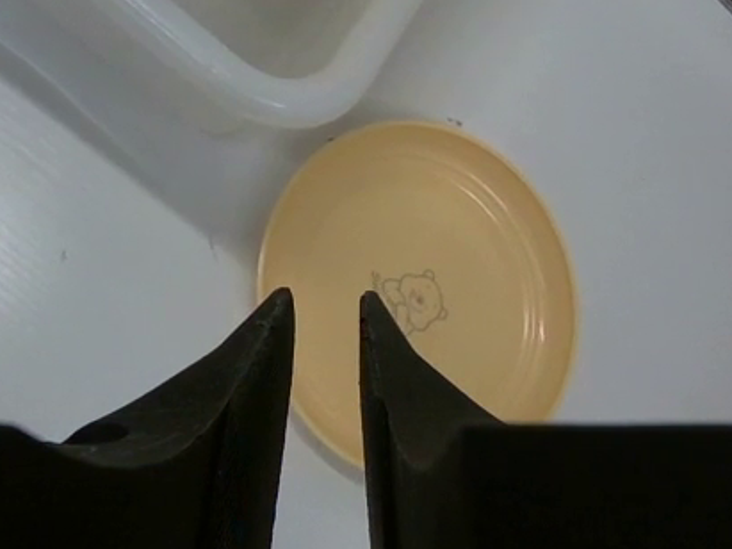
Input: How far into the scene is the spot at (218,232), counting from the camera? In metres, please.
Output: The camera is 0.362 m from the spot at (218,232).
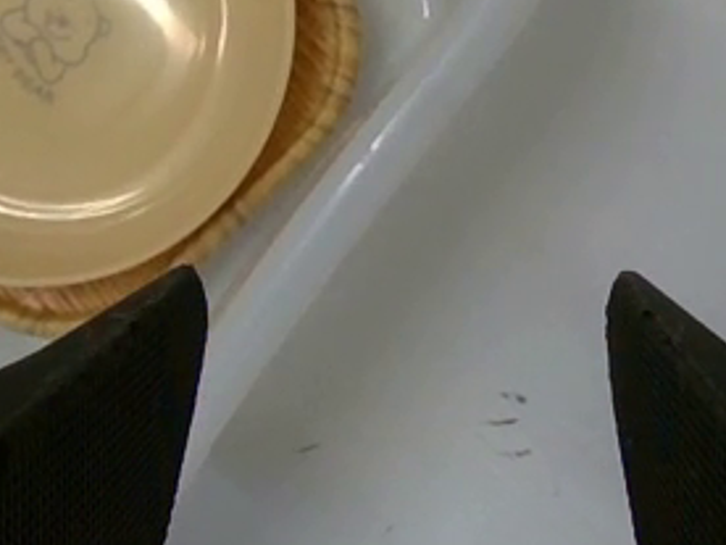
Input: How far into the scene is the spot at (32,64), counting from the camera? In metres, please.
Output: The camera is 0.399 m from the spot at (32,64).
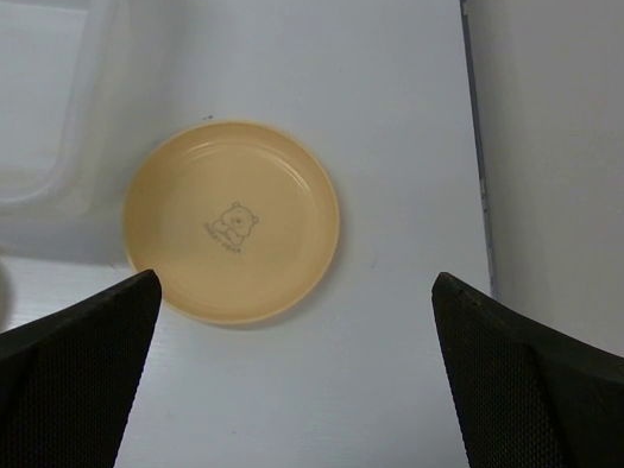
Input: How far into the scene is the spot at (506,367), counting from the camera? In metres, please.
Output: The camera is 0.093 m from the spot at (506,367).
